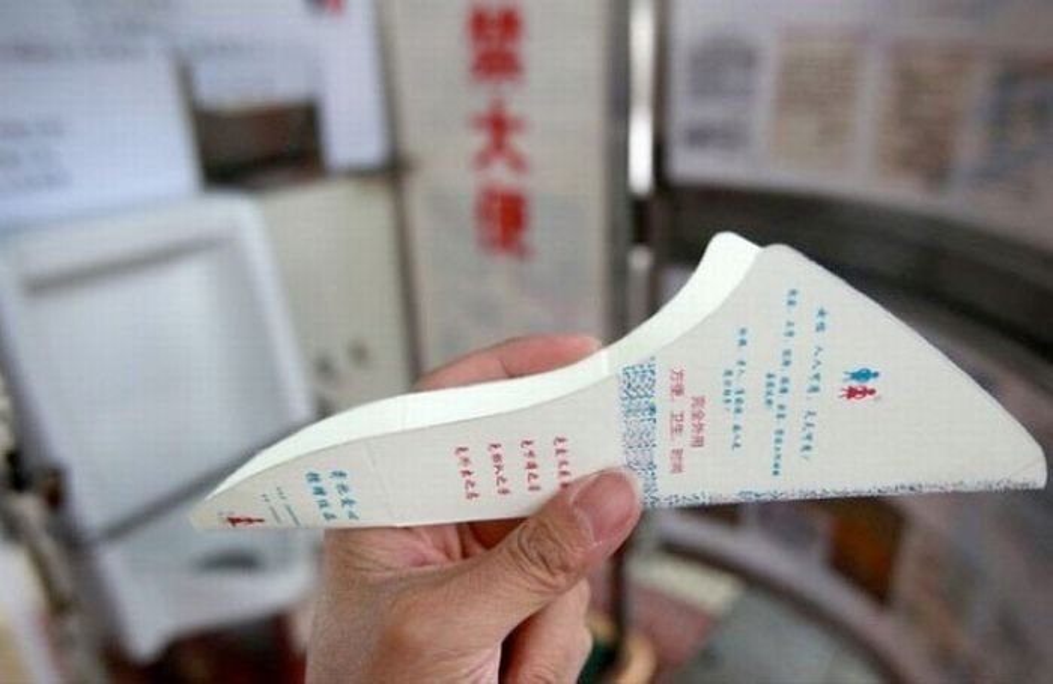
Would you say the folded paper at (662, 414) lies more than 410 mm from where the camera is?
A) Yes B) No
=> B
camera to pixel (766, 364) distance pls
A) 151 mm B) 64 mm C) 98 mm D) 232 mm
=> D
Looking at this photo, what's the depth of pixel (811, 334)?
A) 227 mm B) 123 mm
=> A
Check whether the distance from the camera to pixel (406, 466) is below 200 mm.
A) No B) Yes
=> A
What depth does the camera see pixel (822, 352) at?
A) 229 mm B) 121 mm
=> A
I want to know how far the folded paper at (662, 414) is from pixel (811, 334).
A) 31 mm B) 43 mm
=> B
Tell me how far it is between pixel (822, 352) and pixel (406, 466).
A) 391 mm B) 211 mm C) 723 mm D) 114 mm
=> D
